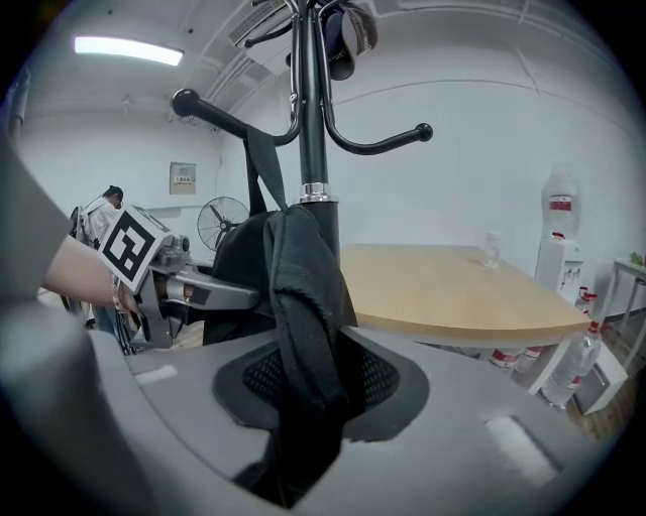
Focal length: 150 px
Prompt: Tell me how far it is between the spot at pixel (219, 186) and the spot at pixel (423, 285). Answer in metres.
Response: About 3.09m apart.

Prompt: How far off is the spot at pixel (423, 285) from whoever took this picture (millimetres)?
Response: 419mm or so.

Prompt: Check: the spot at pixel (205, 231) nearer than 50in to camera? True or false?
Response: false

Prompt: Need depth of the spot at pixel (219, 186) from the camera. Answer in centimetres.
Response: It's 225cm away.

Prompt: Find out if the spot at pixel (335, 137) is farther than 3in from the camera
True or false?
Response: true

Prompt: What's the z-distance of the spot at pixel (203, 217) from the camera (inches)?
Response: Somewhere near 65in.

